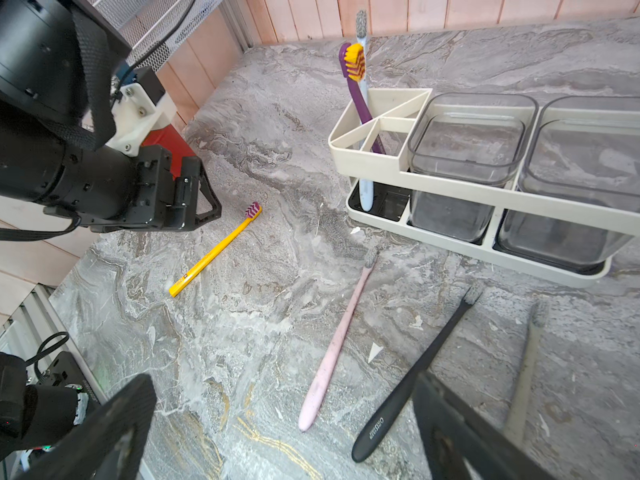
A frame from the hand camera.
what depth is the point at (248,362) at around 0.304 metres
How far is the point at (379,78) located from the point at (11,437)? around 0.650 metres
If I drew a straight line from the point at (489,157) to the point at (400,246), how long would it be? around 0.125 metres
